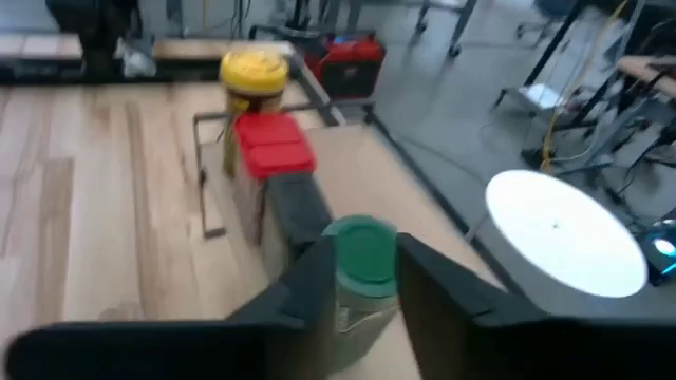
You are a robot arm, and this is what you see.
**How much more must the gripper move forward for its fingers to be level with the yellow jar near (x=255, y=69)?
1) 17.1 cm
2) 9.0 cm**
1) 17.1 cm

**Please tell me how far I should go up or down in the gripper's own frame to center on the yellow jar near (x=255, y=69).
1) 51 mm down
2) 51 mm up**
2) 51 mm up

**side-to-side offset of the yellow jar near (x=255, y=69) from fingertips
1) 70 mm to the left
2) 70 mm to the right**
1) 70 mm to the left

